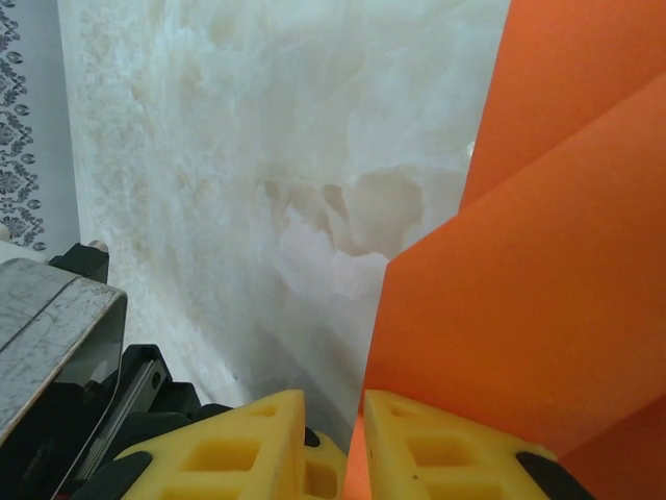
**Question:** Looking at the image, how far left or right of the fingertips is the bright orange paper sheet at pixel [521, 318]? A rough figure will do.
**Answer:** Right: 3 centimeters

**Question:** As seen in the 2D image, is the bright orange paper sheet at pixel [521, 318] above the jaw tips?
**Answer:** Yes

